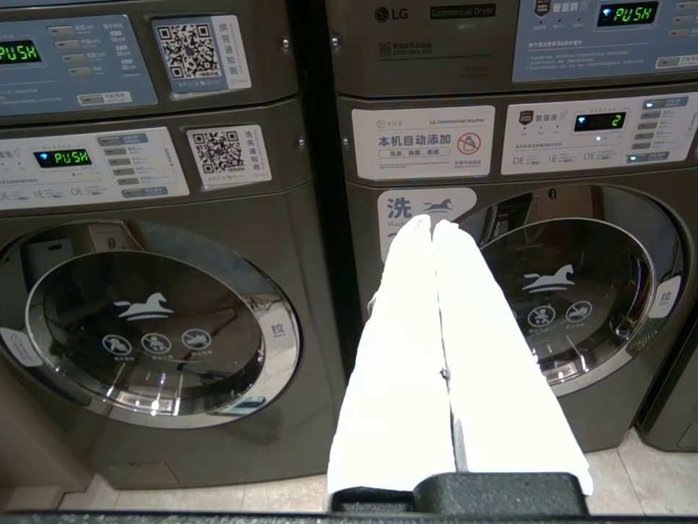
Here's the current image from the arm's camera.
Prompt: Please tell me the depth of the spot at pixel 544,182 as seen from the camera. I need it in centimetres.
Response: 68.6 centimetres or so.

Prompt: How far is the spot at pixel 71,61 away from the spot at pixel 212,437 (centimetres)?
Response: 83.2 centimetres

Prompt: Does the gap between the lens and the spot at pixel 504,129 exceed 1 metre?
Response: Nope.

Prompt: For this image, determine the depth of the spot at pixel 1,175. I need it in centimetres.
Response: 69.4 centimetres or so.

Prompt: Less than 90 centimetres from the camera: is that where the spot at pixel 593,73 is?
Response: Yep.

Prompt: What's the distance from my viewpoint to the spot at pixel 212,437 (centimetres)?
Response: That's 112.2 centimetres.

